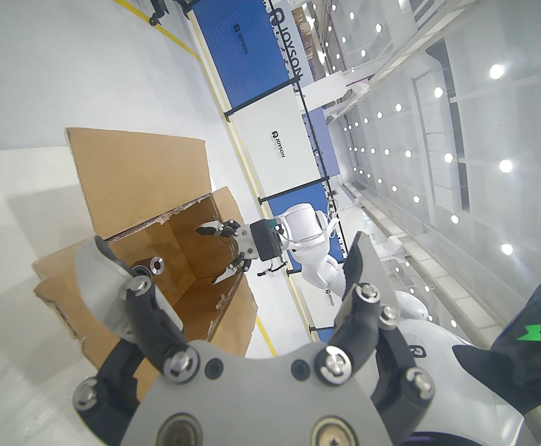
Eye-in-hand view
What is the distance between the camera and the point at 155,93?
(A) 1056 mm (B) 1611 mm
B

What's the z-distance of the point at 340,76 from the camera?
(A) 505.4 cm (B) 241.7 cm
A

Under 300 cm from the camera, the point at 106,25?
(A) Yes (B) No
A

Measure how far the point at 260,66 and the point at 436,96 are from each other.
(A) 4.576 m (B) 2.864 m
A

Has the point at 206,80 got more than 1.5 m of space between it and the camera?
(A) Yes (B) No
A

